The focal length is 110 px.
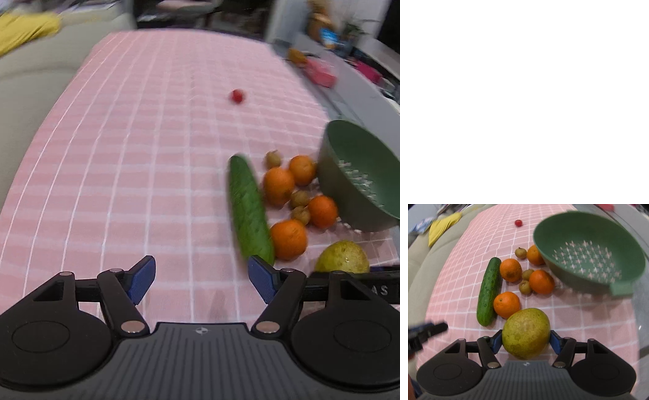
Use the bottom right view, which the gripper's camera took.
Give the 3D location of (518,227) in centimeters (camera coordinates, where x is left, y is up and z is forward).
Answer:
(3.1, 27.5, 32.9)

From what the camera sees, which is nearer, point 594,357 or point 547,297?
point 594,357

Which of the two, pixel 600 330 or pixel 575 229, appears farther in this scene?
pixel 575 229

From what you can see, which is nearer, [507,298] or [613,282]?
[613,282]

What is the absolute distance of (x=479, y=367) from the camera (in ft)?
0.167

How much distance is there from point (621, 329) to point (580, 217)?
0.239 meters

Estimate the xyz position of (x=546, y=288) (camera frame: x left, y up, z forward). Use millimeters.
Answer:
(-30, 27, 176)

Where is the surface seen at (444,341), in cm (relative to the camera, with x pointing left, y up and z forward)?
(22.2, -9.7, 23.0)

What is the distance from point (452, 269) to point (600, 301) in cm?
47.1

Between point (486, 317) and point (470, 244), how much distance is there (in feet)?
1.271

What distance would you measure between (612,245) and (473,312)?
1.145 feet

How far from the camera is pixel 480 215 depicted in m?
0.605

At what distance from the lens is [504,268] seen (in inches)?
7.80

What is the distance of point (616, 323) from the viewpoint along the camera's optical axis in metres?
0.146

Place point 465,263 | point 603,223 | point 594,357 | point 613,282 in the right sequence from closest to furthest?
point 594,357 → point 613,282 → point 603,223 → point 465,263

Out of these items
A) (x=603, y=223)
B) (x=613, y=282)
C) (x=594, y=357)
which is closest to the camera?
(x=594, y=357)

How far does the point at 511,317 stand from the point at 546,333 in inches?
1.64

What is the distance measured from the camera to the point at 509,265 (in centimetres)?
19.7

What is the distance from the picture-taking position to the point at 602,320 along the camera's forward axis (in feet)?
0.512

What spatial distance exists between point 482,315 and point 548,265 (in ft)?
0.444

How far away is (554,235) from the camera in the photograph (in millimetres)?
198

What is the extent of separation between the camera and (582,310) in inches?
6.81

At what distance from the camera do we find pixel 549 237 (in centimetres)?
19.4
